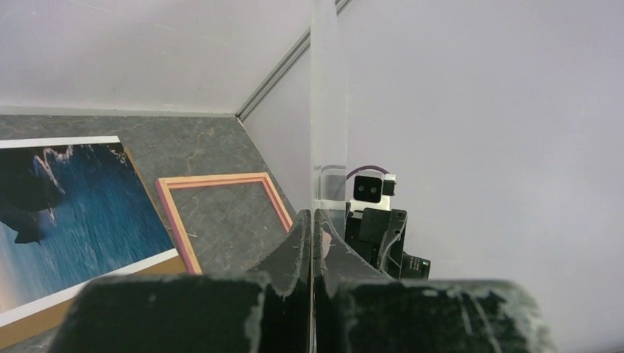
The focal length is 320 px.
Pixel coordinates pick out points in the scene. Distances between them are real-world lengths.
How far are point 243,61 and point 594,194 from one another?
0.86 metres

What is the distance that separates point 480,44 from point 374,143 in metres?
0.33

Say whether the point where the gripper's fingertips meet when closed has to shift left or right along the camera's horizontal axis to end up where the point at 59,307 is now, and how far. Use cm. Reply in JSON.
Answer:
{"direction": "left", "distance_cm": 37.9}

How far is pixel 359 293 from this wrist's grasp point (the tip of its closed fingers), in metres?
0.12

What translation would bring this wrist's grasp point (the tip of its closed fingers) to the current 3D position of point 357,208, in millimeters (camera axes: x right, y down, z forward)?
(61, 26, 311)

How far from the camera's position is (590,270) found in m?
0.65

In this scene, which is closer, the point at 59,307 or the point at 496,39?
the point at 59,307

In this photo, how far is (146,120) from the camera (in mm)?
774

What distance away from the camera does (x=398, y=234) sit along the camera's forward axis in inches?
15.85

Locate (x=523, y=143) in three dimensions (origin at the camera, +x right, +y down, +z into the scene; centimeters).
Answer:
(44.6, -7.5, 68.2)

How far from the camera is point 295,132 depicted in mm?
988

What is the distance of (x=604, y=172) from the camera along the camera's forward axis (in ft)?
2.03

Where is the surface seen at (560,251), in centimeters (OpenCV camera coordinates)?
(52.2, 15.8, 67.5)

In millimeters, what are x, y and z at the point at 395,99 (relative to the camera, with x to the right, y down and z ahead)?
(200, -200, 813)

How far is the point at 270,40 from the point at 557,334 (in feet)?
3.23

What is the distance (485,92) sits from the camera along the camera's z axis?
0.71 metres

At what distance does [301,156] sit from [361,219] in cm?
56.7

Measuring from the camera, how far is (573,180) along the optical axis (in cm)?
64.6

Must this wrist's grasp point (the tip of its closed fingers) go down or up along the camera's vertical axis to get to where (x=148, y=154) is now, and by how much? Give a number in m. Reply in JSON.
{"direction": "up", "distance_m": 0.071}

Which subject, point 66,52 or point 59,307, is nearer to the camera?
point 59,307

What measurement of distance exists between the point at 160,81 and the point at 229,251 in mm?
432

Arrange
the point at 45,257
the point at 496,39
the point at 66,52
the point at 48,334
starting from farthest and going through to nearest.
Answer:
1. the point at 496,39
2. the point at 66,52
3. the point at 45,257
4. the point at 48,334

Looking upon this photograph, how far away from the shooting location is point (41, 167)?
1.805 ft

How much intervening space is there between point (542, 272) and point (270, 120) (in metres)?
0.83

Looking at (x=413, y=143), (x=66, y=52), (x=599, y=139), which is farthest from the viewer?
(x=413, y=143)

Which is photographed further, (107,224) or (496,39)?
(496,39)

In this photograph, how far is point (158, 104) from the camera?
31.78 inches
